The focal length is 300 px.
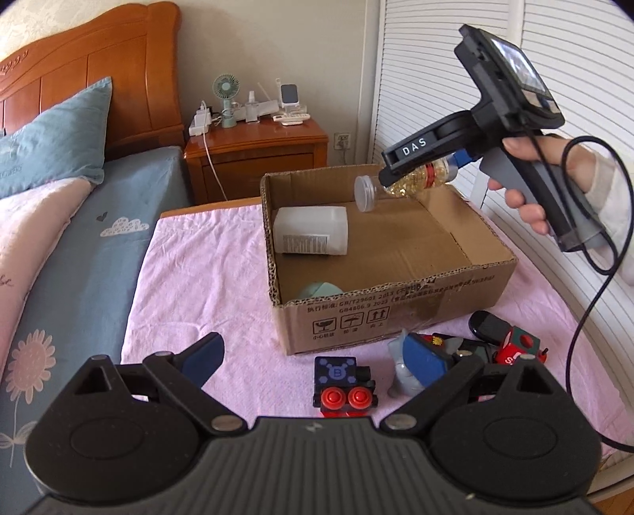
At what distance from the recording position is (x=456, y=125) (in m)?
0.170

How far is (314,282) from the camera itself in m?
0.309

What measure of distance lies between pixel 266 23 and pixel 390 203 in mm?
1027

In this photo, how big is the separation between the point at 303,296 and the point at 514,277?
29.5cm

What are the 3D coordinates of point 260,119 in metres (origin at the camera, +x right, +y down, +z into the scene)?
(-0.206, -0.567, 1.034)

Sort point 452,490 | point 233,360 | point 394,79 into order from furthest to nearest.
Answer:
1. point 394,79
2. point 233,360
3. point 452,490

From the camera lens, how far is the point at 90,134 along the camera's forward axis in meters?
0.675

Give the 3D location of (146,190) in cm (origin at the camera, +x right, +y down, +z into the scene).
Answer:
(-44.9, -20.2, 68.5)

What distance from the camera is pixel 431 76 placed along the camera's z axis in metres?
0.768

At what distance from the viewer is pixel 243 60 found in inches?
38.05

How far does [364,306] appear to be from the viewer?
237 millimetres

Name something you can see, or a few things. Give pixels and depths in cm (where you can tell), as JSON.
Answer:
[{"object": "red block", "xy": [519, 349]}, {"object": "bed", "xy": [79, 238], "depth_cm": 53.3}, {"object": "blue-and-black toy train block", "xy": [343, 386], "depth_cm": 22.1}, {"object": "pink cloth", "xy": [206, 277], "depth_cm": 34.5}, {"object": "white container", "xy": [313, 232], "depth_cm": 32.2}, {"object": "box", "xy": [396, 285], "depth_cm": 23.0}]

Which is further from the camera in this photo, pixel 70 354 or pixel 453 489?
pixel 70 354

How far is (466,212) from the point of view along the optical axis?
0.334 metres

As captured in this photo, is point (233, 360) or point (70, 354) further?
point (70, 354)

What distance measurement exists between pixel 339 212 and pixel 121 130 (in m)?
0.991

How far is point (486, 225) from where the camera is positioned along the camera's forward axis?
0.985 feet

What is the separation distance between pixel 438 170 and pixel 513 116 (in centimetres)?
14.0
